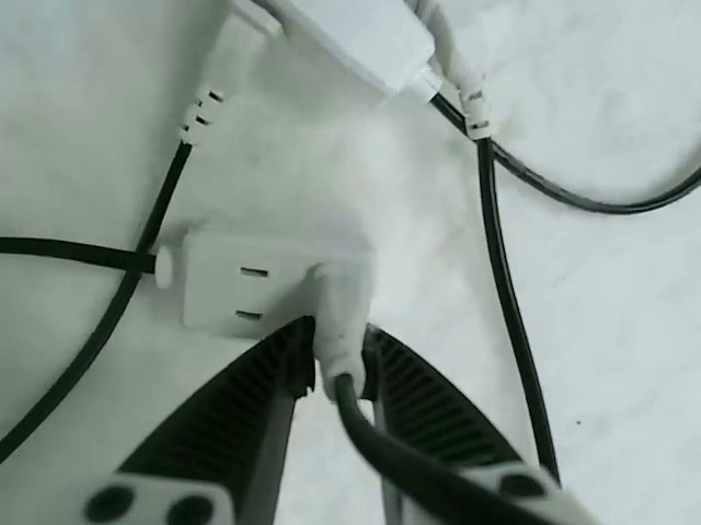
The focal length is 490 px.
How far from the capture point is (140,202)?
0.124 meters

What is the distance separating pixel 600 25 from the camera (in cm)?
11.5

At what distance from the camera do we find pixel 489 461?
0.086 metres

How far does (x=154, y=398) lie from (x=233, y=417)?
5.4 centimetres

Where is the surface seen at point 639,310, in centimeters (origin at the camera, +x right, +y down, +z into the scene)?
(7.4, 1.3, 13.2)

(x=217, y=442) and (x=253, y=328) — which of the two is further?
(x=253, y=328)

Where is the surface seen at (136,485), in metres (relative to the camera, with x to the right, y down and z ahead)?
(-0.034, 0.033, 0.075)

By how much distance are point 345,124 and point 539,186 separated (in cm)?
5.0

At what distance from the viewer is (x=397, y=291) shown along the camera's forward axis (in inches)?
5.17

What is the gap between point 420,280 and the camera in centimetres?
13.1

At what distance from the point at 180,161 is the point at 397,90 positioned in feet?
0.184

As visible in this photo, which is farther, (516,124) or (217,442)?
(516,124)

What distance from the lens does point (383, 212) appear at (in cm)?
12.8

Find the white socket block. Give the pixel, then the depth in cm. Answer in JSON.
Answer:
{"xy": [226, 286], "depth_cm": 12.8}

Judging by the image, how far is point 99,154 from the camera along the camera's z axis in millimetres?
121

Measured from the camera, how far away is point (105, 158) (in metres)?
0.121

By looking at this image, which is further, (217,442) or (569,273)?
(569,273)

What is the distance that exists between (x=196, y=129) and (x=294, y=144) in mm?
24

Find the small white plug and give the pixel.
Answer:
[341,302]
